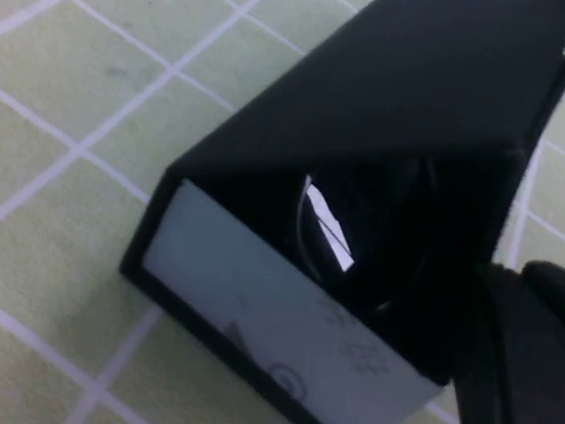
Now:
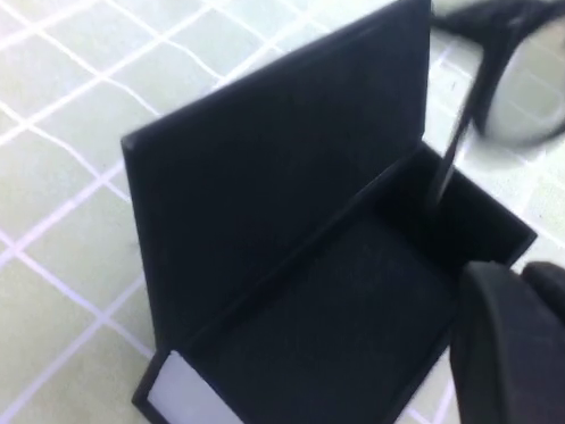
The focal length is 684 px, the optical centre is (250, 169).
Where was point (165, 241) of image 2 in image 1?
moved
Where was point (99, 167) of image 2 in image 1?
out of view
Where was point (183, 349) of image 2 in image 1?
[205, 166]
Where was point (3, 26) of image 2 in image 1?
out of view
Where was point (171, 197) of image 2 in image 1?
moved
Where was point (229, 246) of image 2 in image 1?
moved
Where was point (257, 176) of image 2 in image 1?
moved
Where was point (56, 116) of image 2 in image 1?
out of view
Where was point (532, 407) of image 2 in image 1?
on the gripper
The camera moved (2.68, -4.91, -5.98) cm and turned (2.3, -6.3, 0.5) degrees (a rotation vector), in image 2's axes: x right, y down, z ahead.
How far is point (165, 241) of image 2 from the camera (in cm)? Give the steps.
Same point in image 1: it moved, so can't triangulate
Depth ~ 18.7 cm
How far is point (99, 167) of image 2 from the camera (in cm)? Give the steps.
Same point in image 1: out of view, so can't triangulate
Depth ~ 28.0 cm
